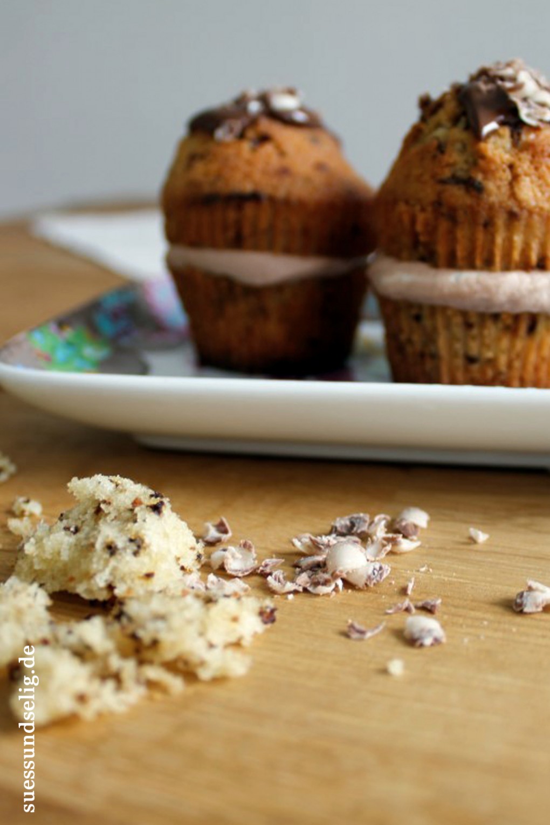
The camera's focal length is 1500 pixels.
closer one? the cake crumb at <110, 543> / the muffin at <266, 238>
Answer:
Pretty sure it's the cake crumb.
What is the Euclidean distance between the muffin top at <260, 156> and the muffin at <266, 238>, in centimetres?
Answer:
About 2.2 centimetres apart.
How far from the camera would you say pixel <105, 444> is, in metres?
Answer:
Estimated at 0.369 metres.
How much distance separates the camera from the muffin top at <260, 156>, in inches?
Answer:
15.6 inches.
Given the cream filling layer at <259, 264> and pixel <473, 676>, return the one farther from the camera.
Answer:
It's the cream filling layer at <259, 264>.
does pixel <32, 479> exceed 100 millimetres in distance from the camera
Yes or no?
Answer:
Yes.
